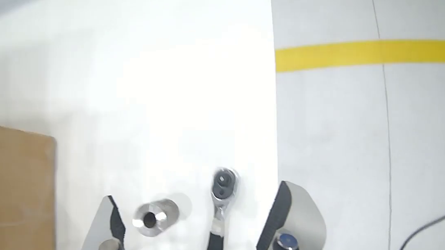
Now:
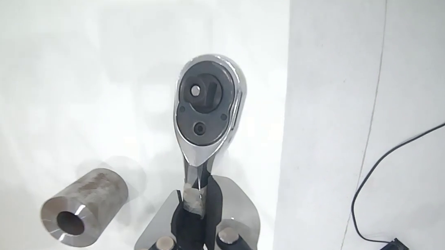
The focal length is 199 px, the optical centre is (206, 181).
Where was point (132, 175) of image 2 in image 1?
[183, 205]
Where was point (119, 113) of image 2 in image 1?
[183, 168]
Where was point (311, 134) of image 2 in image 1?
[331, 210]
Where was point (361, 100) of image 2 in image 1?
[375, 181]
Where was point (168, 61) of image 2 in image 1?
[213, 144]
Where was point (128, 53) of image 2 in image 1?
[194, 139]
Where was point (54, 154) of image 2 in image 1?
[141, 187]
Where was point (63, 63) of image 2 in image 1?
[161, 141]
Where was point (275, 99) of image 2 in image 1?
[271, 165]
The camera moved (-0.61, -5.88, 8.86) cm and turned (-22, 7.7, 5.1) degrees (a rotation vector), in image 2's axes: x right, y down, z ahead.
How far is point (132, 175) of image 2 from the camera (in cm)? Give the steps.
Same point in image 1: (183, 205)
Lens distortion: small
Corrected for the turn = (183, 205) rotated by (22, -7.7, -5.1) degrees = (153, 130)
Parallax in y = 130 - 175 = -45 px
Pixels from centre = 130 - 181 = -51 px
Depth = (focal length × move down - pixels from centre × move ahead) / parallax = (199 × (-5.88) - (-51) × 8.86) / (-45) = (-1170.12 - (-451.86)) / (-45) = -718.26 / (-45) = 16.0 cm
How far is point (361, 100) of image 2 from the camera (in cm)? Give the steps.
Same point in image 1: (375, 181)
Lens distortion: too large to triangulate
Depth by eye ≈ 64.9 cm
